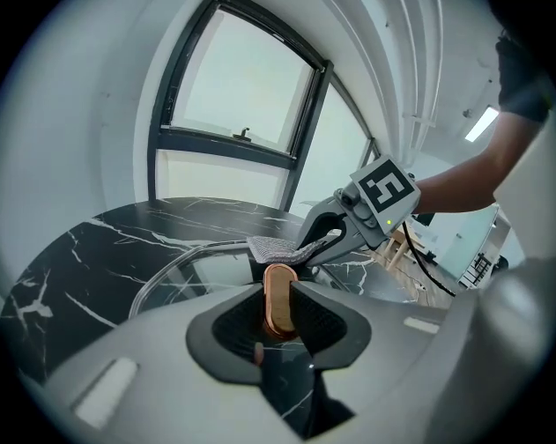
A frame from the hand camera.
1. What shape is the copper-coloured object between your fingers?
Elongated with rounded ends
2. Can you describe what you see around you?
A dark, white-veined marble-look table stands near black-framed windows in a bright, pale room. On it is a clear, see-through item, and my dark gripper fingers are around a rounded, copper-coloured object. Someone's arm reaches in from the right, by a second gripper with a black-and-white marker that is at a grey textured piece of material.
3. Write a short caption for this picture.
Two grippers work at a dark marbled table beside a window.
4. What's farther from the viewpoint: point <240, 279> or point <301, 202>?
Point <301, 202>.
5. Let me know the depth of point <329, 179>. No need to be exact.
Around 61 in.
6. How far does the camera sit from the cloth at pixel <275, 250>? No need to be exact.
Around 8 in.
